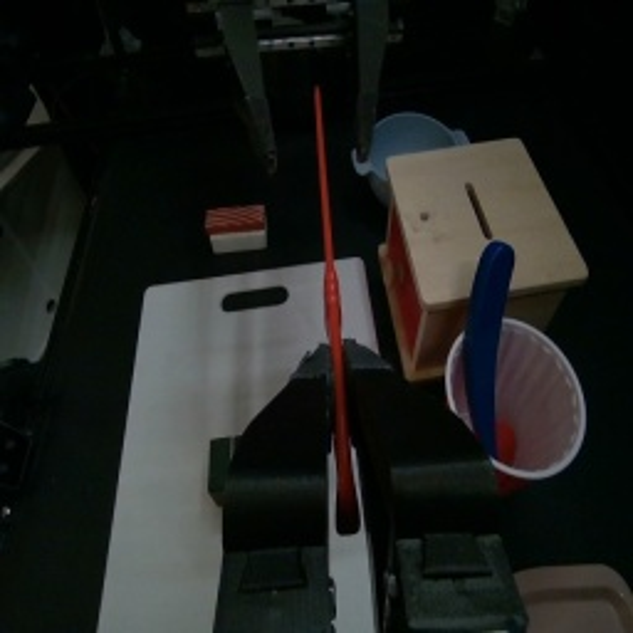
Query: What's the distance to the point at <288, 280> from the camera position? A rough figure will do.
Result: About 19 inches
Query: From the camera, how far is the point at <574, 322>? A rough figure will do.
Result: About 17 inches
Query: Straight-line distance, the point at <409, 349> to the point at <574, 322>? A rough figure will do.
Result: About 8 inches
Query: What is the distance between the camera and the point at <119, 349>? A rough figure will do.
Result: About 18 inches
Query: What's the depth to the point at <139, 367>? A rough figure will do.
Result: About 17 inches
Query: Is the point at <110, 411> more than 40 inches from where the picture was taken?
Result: No
